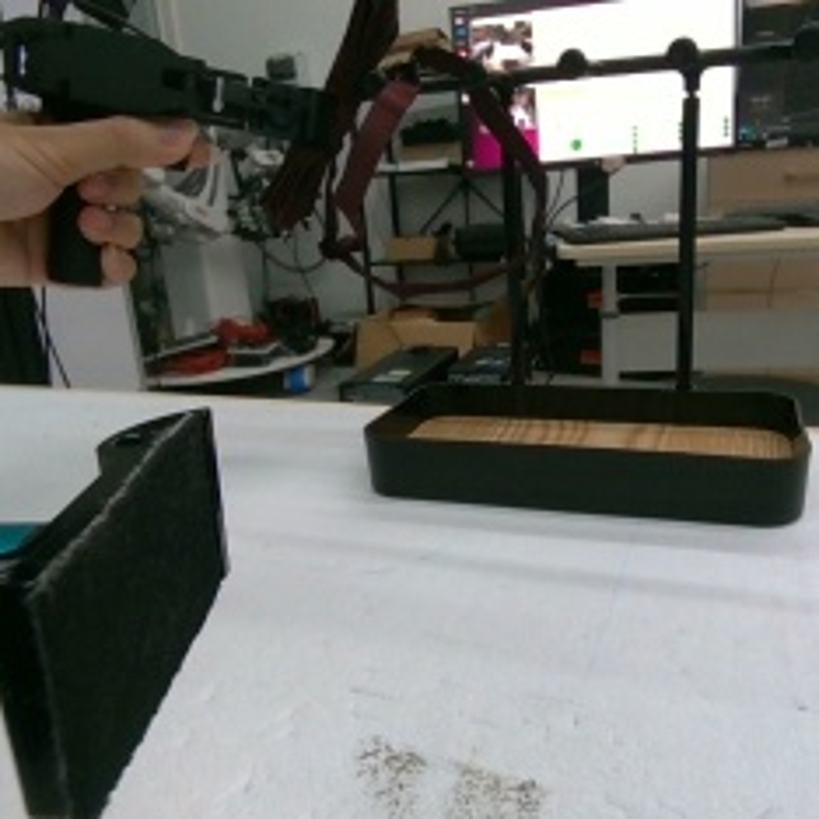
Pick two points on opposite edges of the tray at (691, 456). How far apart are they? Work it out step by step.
True size ≈ 18.7 cm
Opposite edges: (368, 445), (806, 460)
Size in pixels = √((806 - 368)² + (460 - 445)²) = 438 px
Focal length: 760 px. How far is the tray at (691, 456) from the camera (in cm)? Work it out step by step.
Depth = focal length · true size / size in pixels = 760 · 18.7 / 438 = 32.4 cm
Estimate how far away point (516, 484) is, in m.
0.337
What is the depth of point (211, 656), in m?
0.248
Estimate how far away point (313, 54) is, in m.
3.212
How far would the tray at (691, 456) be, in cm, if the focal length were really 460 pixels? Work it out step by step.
Depth = focal length · true size / size in pixels = 460 · 18.7 / 438 = 19.6 cm
